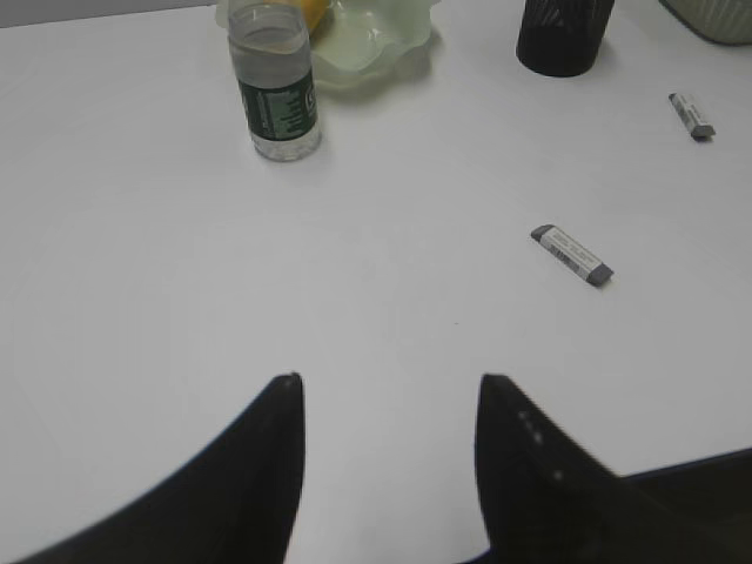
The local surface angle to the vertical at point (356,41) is 89°.
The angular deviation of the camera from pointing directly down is 35°.
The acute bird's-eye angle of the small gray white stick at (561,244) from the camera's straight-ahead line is 37°.
